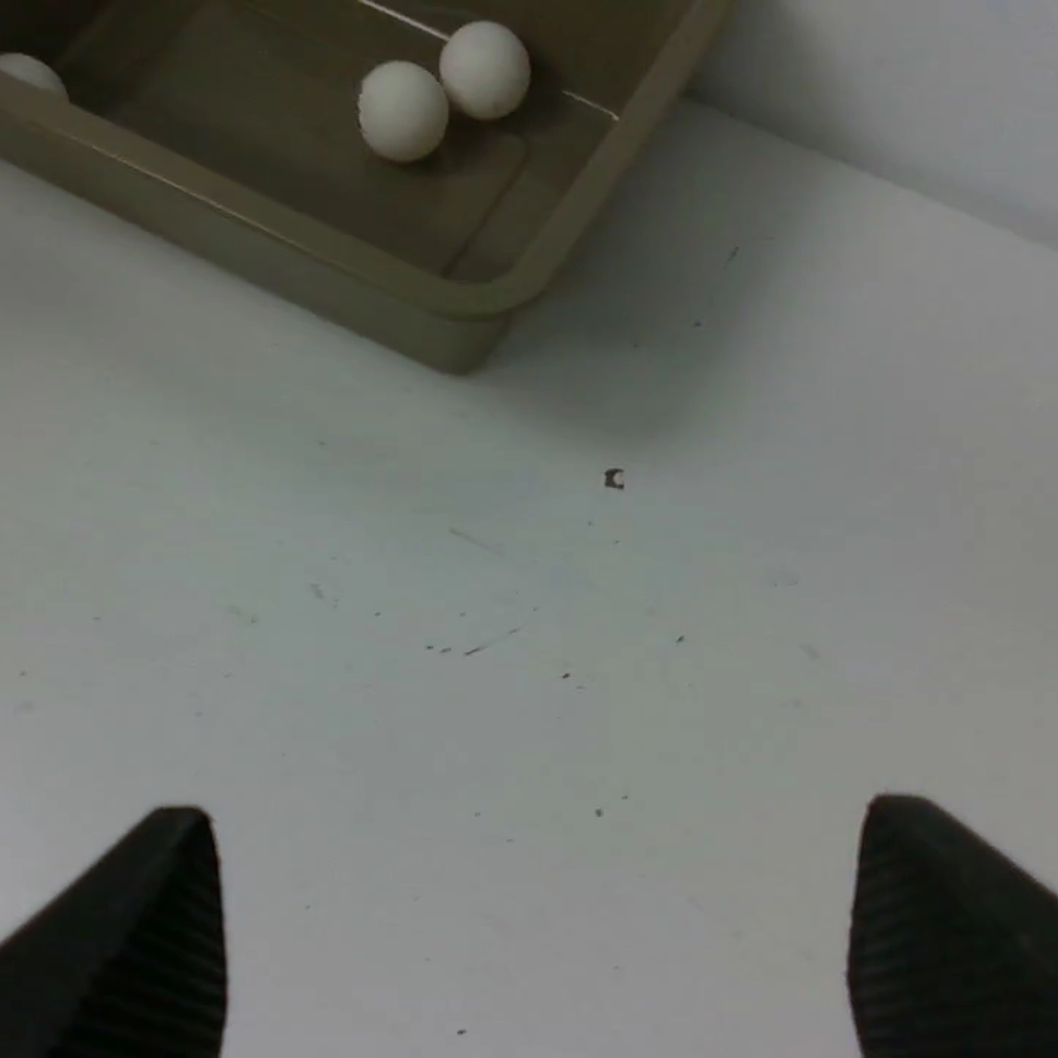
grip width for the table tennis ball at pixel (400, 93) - 3.8 centimeters.
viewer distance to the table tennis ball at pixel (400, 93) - 56.3 centimeters.
